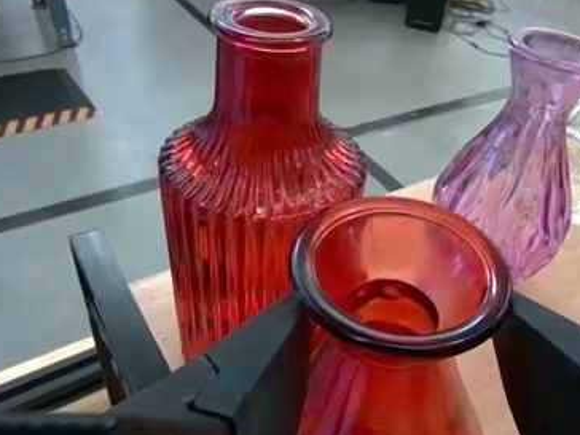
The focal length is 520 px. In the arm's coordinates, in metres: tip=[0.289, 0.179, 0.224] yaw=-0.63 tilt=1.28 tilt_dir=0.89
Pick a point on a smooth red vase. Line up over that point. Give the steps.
Smooth red vase: at (389, 351)
Spot straight below the gripper: (411, 314)
Error right in the picture ≈ -0.007 m
Error up in the picture ≈ -0.019 m
Picture right, in the arm's axes = (cos(yaw), sin(yaw)) = (cos(-0.63), sin(-0.63)) = (0.808, -0.589)
Picture up, in the arm's axes = (-sin(yaw), cos(yaw)) = (0.589, 0.808)
Move = error right * picture right + error up * picture up = -0.007 * (0.808, -0.589) + (-0.019) * (0.589, 0.808) = (-0.017, -0.011) m
Target = tip + move = (0.289, 0.179) + (-0.017, -0.011) = (0.272, 0.168) m
Distance to move = sqrt((-0.017)^2 + (-0.011)^2) = 0.02025 m
Lined up to begin with (within 0.02 m)? 0.02025 >= 0.02, so no
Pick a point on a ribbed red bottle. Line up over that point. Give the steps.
Ribbed red bottle: at (257, 172)
Spot straight below the gripper: (411, 314)
Error right in the picture ≈ -0.038 m
Error up in the picture ≈ 0.038 m
Picture right, in the arm's axes = (cos(yaw), sin(yaw)) = (cos(-0.63), sin(-0.63)) = (0.808, -0.589)
Picture up, in the arm's axes = (-sin(yaw), cos(yaw)) = (0.589, 0.808)
Move = error right * picture right + error up * picture up = -0.038 * (0.808, -0.589) + 0.038 * (0.589, 0.808) = (-0.008, 0.053) m
Target = tip + move = (0.289, 0.179) + (-0.008, 0.053) = (0.281, 0.232) m
Distance to move = sqrt((-0.008)^2 + 0.053^2) = 0.054 m
Lined up to begin with (within 0.02 m)? 0.054 >= 0.02, so no
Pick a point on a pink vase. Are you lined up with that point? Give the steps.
Pink vase: at (520, 156)
Spot straight below the gripper: (411, 314)
Error right in the picture ≈ 0.052 m
Error up in the picture ≈ 0.097 m
Picture right, in the arm's axes = (cos(yaw), sin(yaw)) = (cos(-0.63), sin(-0.63)) = (0.808, -0.589)
Picture up, in the arm's axes = (-sin(yaw), cos(yaw)) = (0.589, 0.808)
Move = error right * picture right + error up * picture up = 0.052 * (0.808, -0.589) + 0.097 * (0.589, 0.808) = (0.099, 0.048) m
Target = tip + move = (0.289, 0.179) + (0.099, 0.048) = (0.388, 0.227) m
Distance to move = sqrt(0.099^2 + 0.048^2) = 0.110 m
Lined up (within 0.02 m)? 0.110 >= 0.02, so no
